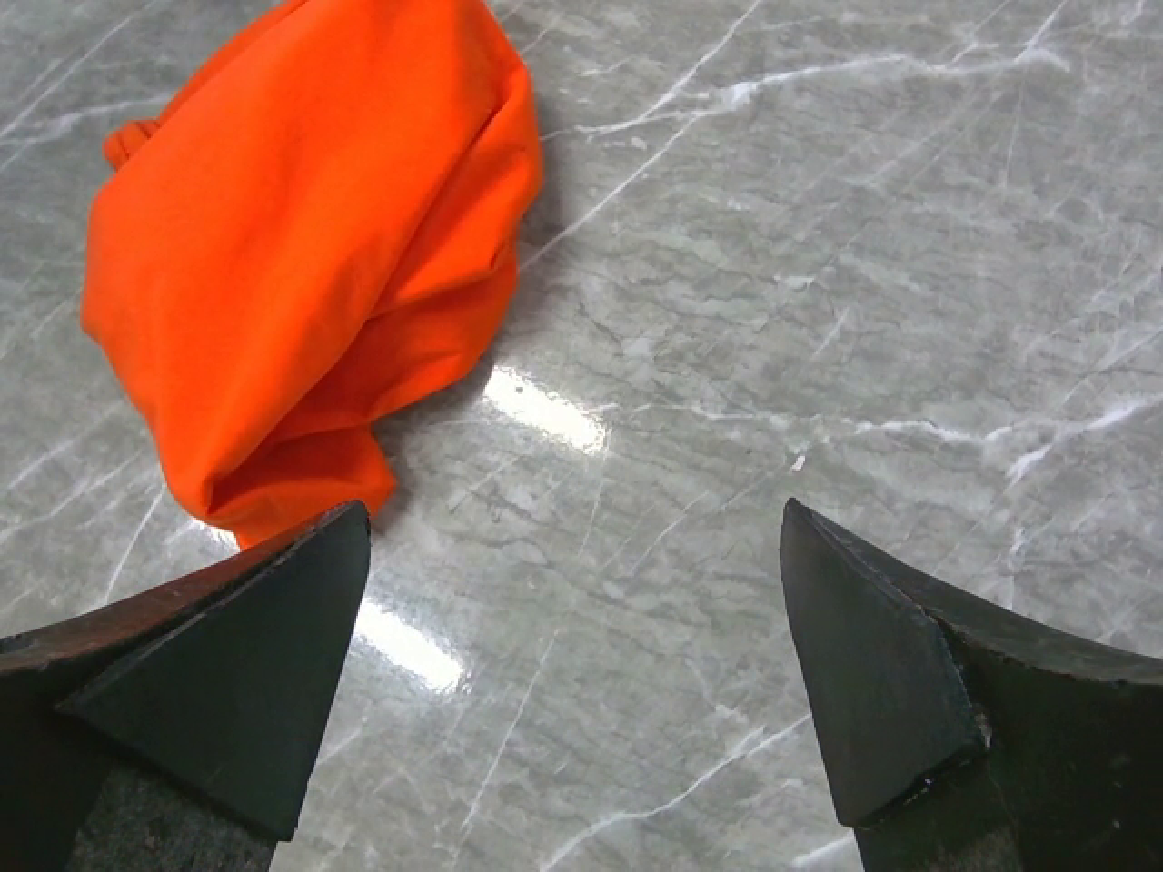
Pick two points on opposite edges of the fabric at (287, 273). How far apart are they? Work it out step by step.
True size ≈ 19.0 cm
Endpoints: (88, 273), (515, 273)
Apparent size = 515 − 88 = 427 px
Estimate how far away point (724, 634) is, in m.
0.294
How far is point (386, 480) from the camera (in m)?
0.314
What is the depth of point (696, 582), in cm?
30.1
